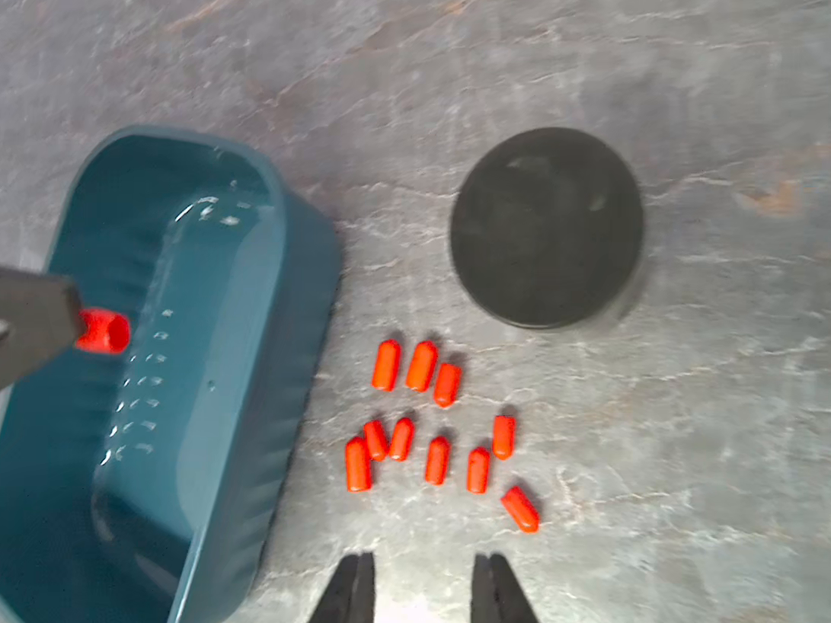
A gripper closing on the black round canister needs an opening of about 2.6 inches.
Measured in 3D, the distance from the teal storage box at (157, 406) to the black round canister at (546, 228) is 10.6 inches.
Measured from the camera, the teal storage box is 12.7 inches away.
